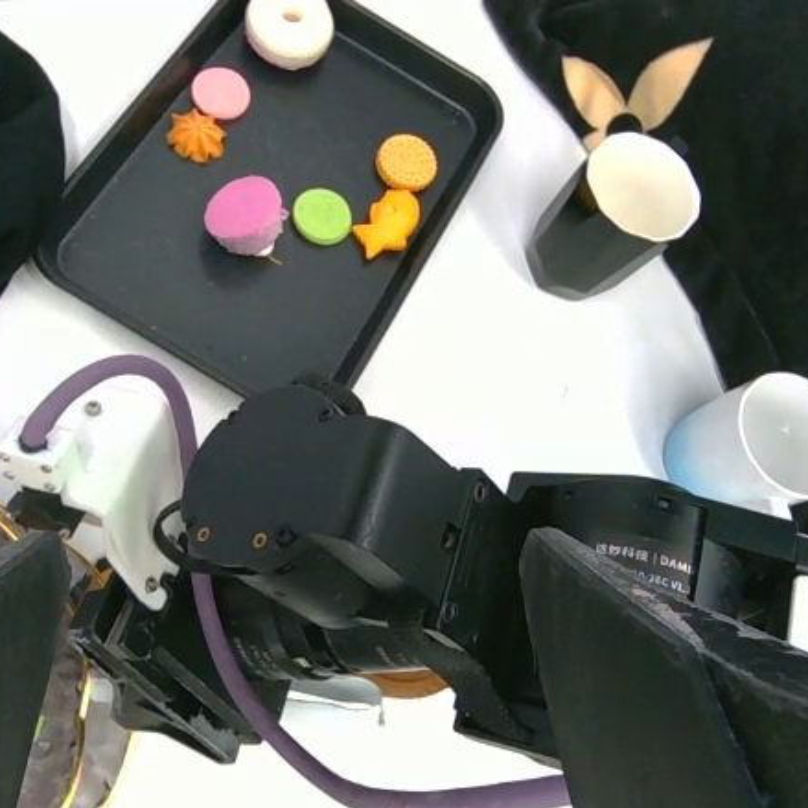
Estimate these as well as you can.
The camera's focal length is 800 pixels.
Sweeping the pink pastry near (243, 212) closer to the white mug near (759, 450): fingers go on which side of the pink pastry, left or right, in the camera view?
[1] right
[2] left
[2]

If a tracker's offset is estimated x minus true x (rightward positive), and it put the estimate on the white mug when the truth was the pink pastry, is the offset positive or negative?
[1] positive
[2] negative
[1]

Which way should the dark tray near (260, 321) be pushed to move it toward the nearest side edge of the photo, left or right?
[1] left
[2] right
[1]

